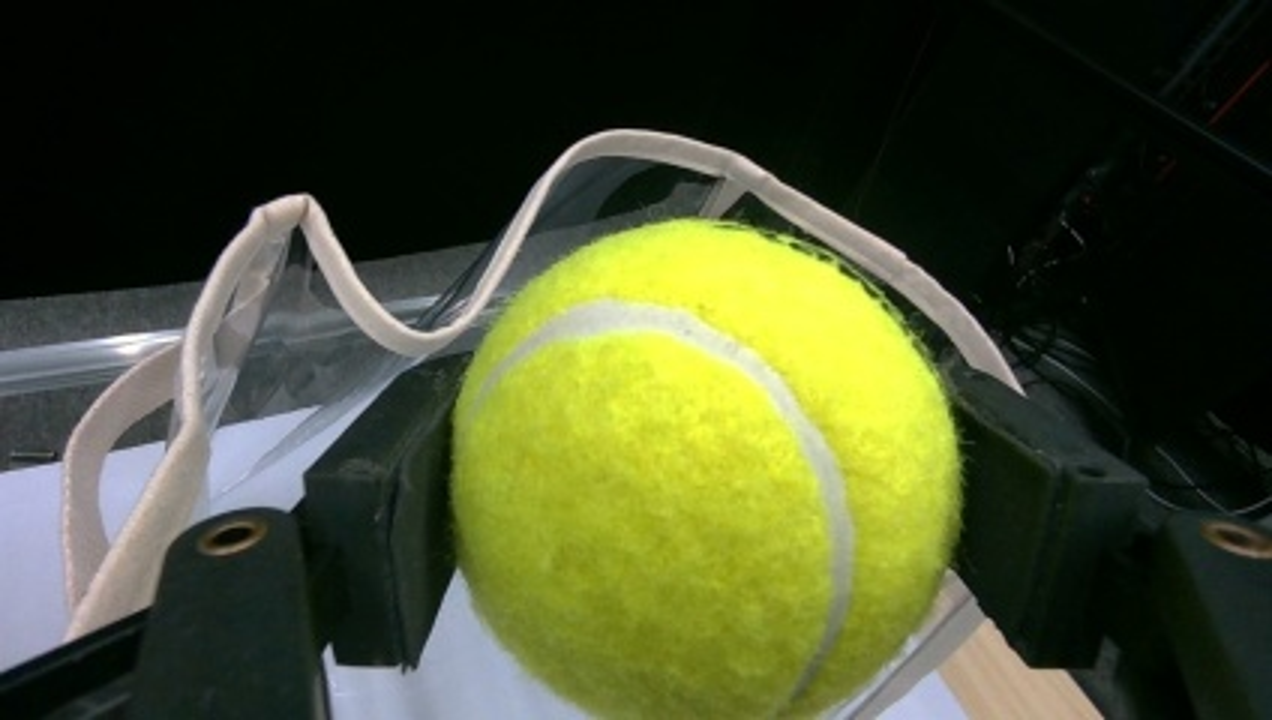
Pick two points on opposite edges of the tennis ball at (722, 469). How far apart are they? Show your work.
Actual size ≈ 5.9 cm
Endpoints: (454, 469), (961, 469)
Size in pixels = 961 - 454 = 507 px
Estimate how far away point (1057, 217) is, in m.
1.530
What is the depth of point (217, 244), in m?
0.993
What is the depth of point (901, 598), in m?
0.070
